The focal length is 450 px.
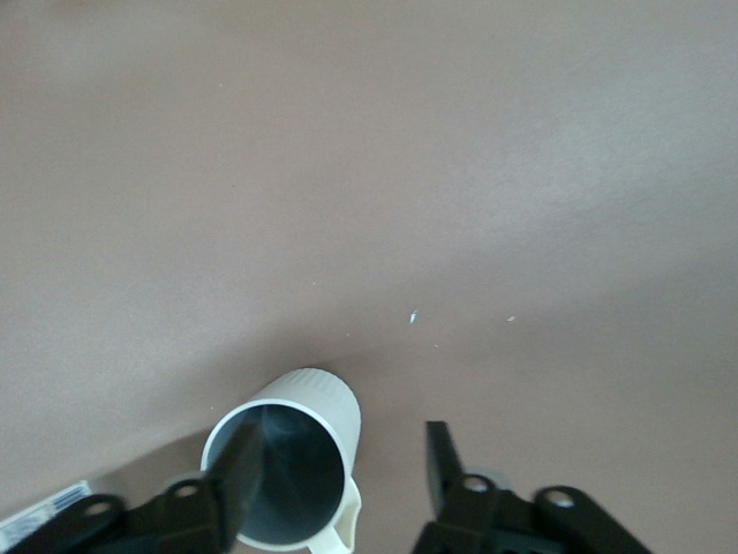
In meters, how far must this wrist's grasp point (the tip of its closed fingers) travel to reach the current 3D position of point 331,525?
0.089

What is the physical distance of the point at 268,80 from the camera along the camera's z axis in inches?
13.05

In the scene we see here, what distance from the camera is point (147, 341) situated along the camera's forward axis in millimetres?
343

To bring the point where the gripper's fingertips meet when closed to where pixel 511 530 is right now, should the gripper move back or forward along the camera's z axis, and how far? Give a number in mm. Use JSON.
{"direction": "back", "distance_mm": 62}

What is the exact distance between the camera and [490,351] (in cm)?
32.4

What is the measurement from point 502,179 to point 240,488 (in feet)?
0.874

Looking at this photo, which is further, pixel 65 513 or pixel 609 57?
pixel 609 57

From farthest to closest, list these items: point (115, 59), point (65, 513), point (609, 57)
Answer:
point (115, 59) > point (609, 57) > point (65, 513)

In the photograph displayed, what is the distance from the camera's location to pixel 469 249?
323 mm

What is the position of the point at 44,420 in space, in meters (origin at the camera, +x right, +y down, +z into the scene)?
(-0.261, 0.113, 0.352)

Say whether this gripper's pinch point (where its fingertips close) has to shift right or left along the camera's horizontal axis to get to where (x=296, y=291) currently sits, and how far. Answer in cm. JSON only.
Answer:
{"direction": "left", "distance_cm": 4.5}

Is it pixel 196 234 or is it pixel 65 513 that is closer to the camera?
pixel 65 513

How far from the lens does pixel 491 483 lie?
0.374 feet

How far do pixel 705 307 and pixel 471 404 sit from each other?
17.8 centimetres

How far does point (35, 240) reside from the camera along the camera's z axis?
349 millimetres

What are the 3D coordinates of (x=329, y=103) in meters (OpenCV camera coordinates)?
(-0.032, -0.130, 0.329)

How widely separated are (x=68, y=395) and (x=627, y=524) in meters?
0.434

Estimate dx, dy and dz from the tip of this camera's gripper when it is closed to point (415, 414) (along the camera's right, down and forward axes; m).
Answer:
(0.043, 0.040, 0.165)

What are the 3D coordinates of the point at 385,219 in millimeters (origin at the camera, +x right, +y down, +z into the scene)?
(10, -43, 328)

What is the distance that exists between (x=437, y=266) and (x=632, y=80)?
0.622 ft

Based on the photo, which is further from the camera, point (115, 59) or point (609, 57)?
point (115, 59)

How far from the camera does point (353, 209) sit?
329 millimetres

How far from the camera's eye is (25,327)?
13.84 inches

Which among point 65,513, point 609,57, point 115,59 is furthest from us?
point 115,59

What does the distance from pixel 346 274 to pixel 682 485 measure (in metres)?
0.283

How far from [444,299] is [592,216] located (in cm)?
12.0

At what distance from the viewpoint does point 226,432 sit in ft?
0.784
